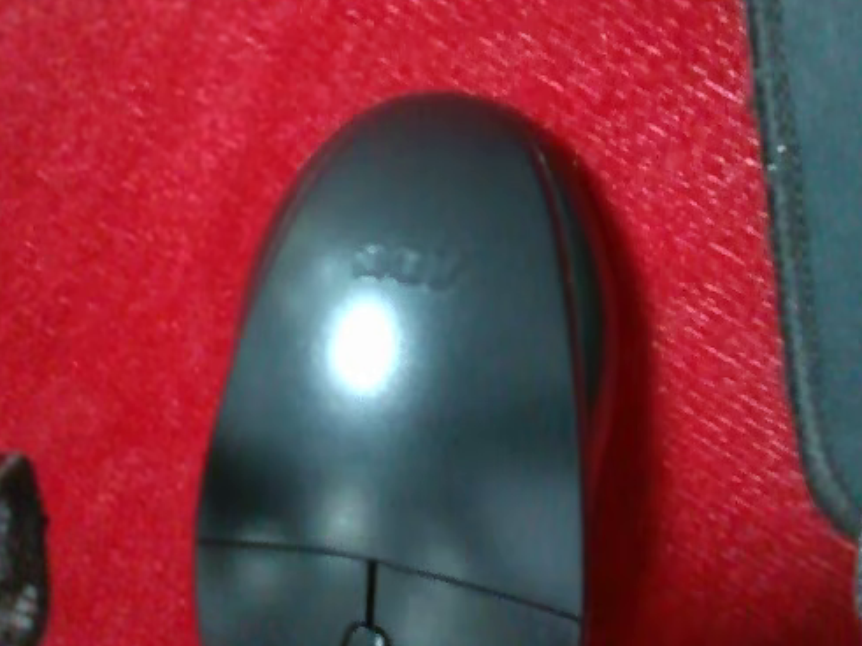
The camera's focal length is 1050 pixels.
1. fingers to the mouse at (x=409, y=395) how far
Approx. 0.8 inches.
